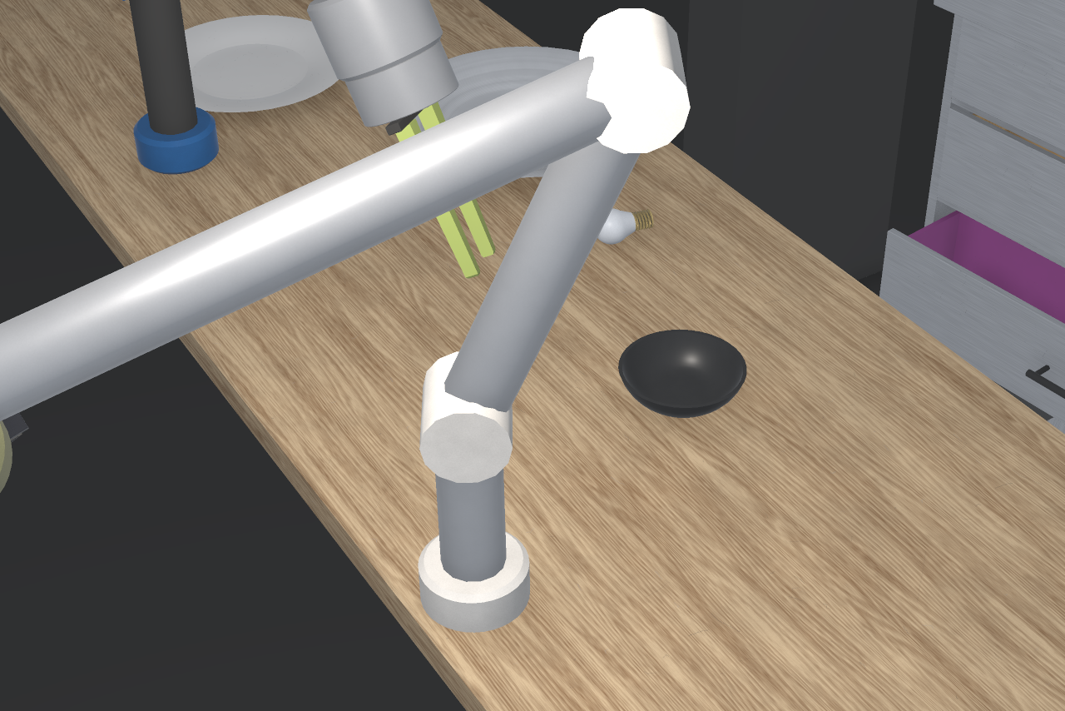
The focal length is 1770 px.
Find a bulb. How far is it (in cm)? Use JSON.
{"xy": [624, 225], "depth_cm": 151.1}
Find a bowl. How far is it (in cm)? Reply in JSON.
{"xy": [682, 372], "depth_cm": 137.6}
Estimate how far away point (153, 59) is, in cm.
157.2
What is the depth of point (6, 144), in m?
3.495
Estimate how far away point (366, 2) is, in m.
1.097
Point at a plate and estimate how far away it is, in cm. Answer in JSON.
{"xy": [256, 62], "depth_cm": 179.2}
